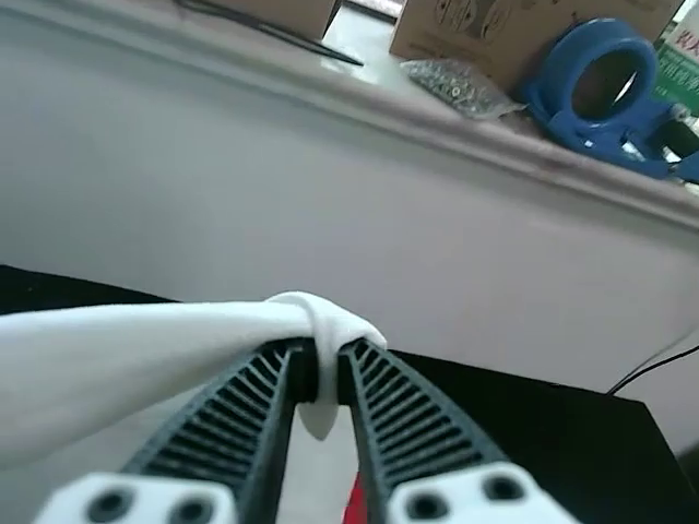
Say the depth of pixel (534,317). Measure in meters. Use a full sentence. In this image, the depth of pixel (534,317) is roughly 0.483 m.
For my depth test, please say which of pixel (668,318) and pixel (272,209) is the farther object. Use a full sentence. Given pixel (668,318) and pixel (272,209), the farther one from the lens is pixel (668,318).
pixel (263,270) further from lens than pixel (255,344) Yep.
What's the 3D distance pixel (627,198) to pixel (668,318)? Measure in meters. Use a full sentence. The segment joining pixel (627,198) and pixel (668,318) has a length of 0.176 m.
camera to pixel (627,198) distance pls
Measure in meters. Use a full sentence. Measured from the camera, pixel (627,198) is 0.379 m away.
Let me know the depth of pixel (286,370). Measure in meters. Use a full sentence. The estimated depth of pixel (286,370) from the camera is 0.113 m.
